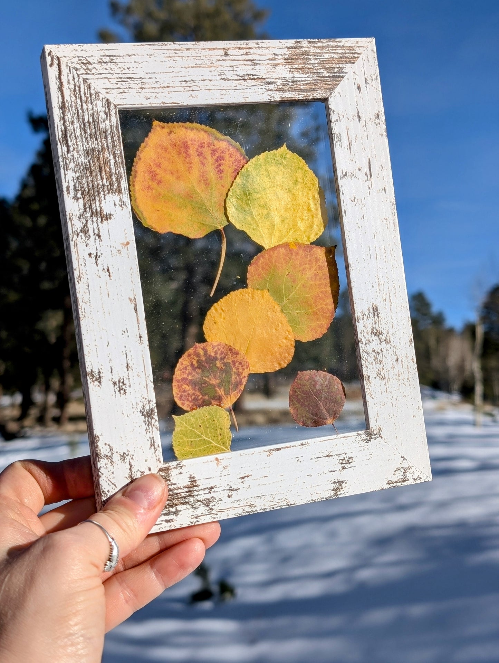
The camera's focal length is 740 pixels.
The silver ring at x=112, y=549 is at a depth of 0.30 meters.
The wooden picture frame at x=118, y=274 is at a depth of 0.31 meters.
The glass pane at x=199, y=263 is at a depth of 0.33 meters.
